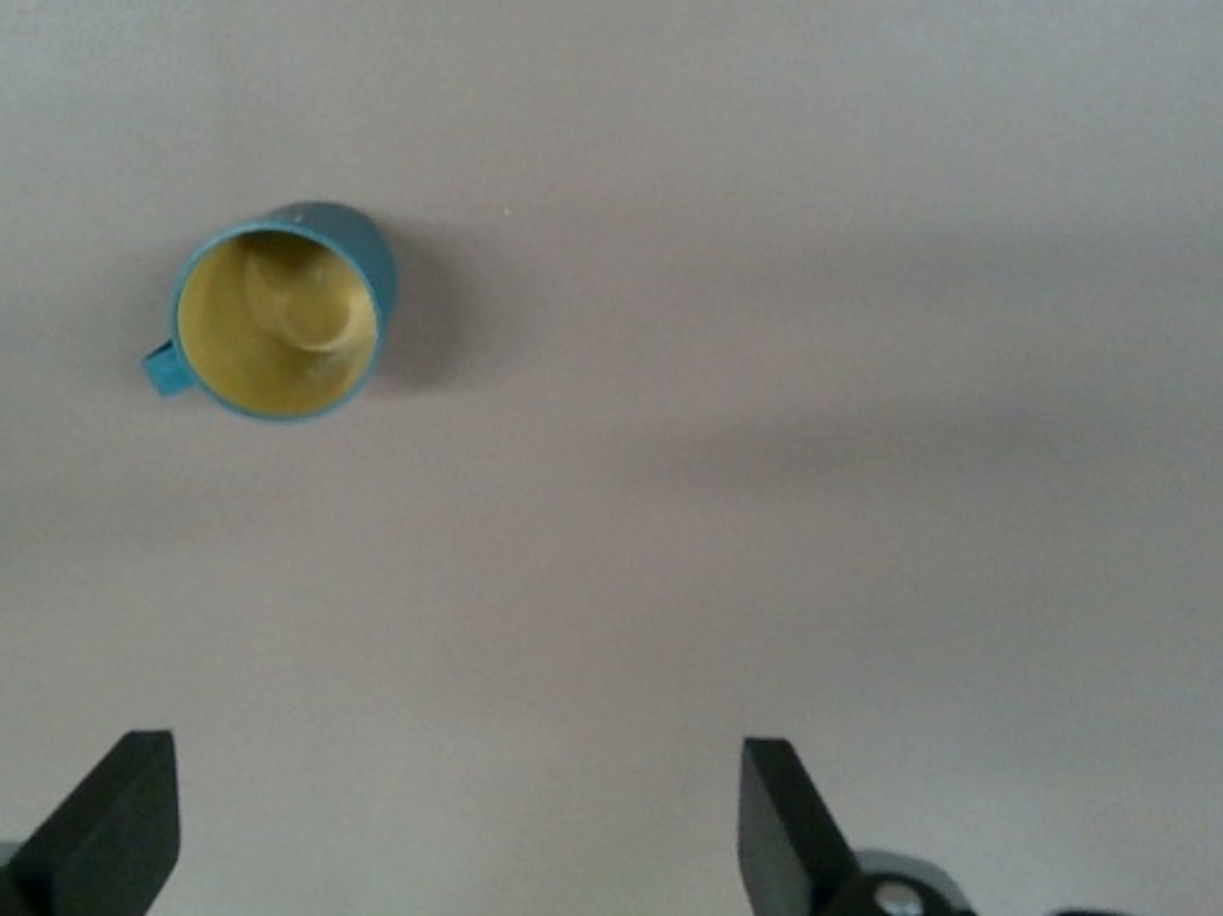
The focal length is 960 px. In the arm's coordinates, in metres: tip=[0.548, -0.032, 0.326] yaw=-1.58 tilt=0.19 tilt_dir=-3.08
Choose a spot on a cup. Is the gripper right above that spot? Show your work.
Cup: pixel (285, 300)
Spot straight below the gripper: (492, 333)
Offset right in the image: about -0.101 m
Offset up in the image: about 0.018 m
Image right, in the arm's axes = (cos(yaw), sin(yaw)) = (cos(-1.58), sin(-1.58)) = (-0.009, -1.000)
Image up, in the arm's axes = (-sin(yaw), cos(yaw)) = (1.000, -0.009)
Move = offset right * image right + offset up * image up = -0.101 * (-0.009, -1.000) + 0.018 * (1.000, -0.009) = (0.019, 0.101) m
Goal = tip + move = (0.548, -0.032) + (0.019, 0.101) = (0.567, 0.069) m
Length of the move = sqrt(0.019^2 + 0.101^2) = 0.103 m
Lined up (within 0.02 m)? 0.103 >= 0.02, so no
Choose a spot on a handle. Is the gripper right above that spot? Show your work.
Handle: pixel (164, 367)
Spot straight below the gripper: (492, 333)
Offset right in the image: about -0.138 m
Offset up in the image: about 0.004 m
Image right, in the arm's axes = (cos(yaw), sin(yaw)) = (cos(-1.58), sin(-1.58)) = (-0.009, -1.000)
Image up, in the arm's axes = (-sin(yaw), cos(yaw)) = (1.000, -0.009)
Move = offset right * image right + offset up * image up = -0.138 * (-0.009, -1.000) + 0.004 * (1.000, -0.009) = (0.005, 0.138) m
Goal = tip + move = (0.548, -0.032) + (0.005, 0.138) = (0.553, 0.106) m
Length of the move = sqrt(0.005^2 + 0.138^2) = 0.138 m
Lined up (within 0.02 m)? 0.138 >= 0.02, so no
